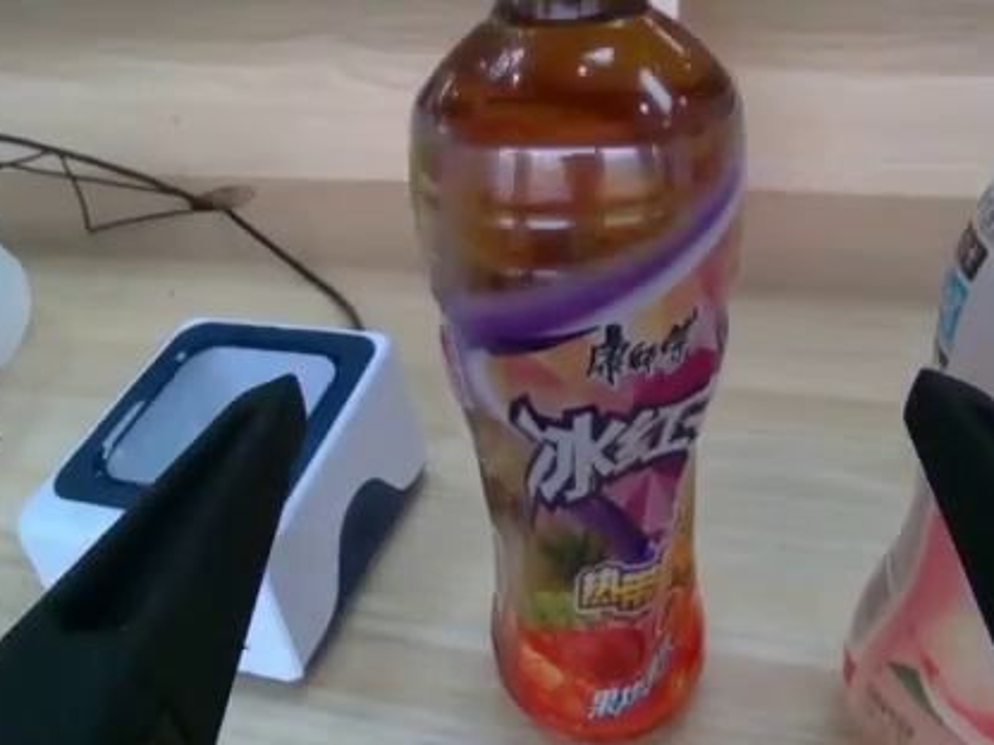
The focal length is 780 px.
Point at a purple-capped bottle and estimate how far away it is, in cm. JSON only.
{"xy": [569, 359], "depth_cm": 14.0}
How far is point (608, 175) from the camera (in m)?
0.12
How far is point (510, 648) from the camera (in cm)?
22.0
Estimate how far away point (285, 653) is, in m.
0.24
